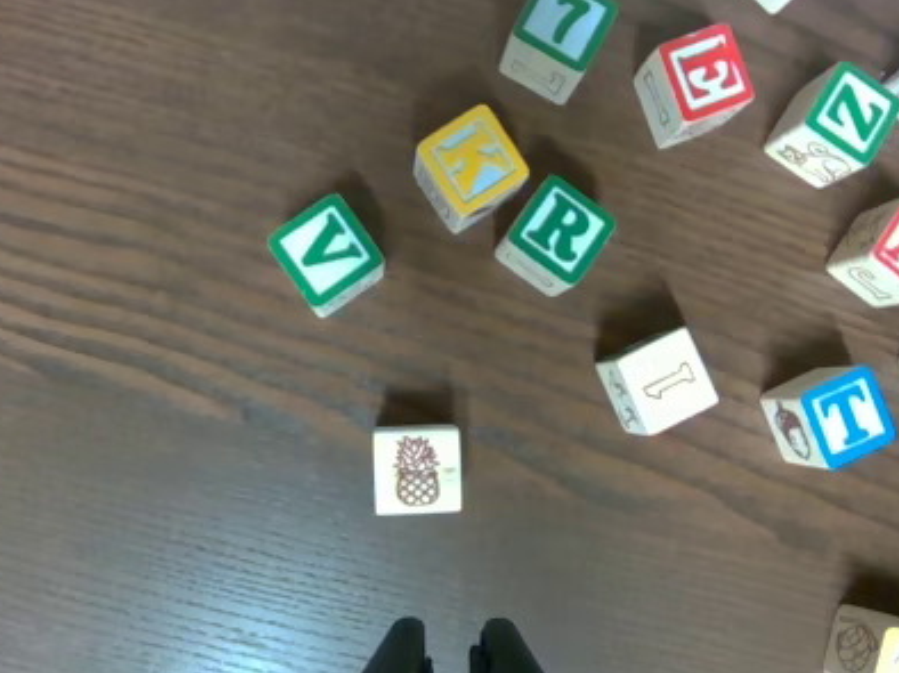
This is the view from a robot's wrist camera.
Question: If the gripper drifted off the pineapple cube at (x=418, y=452) and ended up over the plain cube at (x=655, y=375), which way did it drift, left or right?
Answer: right

Question: If the photo were cut along a vertical line running between the plain cube at (x=655, y=375) and the pineapple cube at (x=418, y=452), which piece would hold the plain cube at (x=655, y=375), the right or left one?
Answer: right

